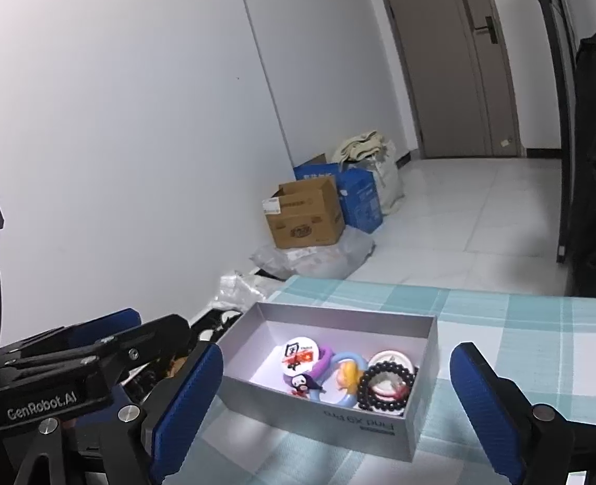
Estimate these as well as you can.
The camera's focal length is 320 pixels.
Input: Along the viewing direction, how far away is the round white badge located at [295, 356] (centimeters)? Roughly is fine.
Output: Depth: 29 cm.
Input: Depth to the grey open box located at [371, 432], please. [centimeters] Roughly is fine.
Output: Maybe 17 cm.
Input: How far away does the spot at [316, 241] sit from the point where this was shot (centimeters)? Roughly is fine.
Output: It's about 122 cm away.
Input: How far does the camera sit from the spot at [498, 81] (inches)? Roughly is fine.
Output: Close to 69 in.
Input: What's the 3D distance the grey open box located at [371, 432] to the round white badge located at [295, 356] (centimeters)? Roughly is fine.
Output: Close to 13 cm.
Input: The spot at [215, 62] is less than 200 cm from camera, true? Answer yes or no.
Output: Yes
